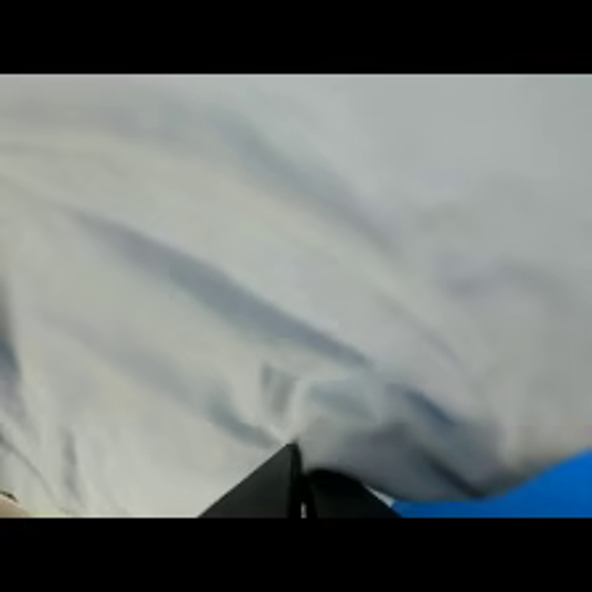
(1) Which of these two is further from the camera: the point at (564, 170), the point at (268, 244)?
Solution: The point at (268, 244).
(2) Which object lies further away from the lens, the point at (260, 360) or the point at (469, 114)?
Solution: The point at (260, 360).
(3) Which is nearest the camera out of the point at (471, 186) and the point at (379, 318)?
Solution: The point at (471, 186).
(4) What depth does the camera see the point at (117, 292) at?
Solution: 17.4 cm.
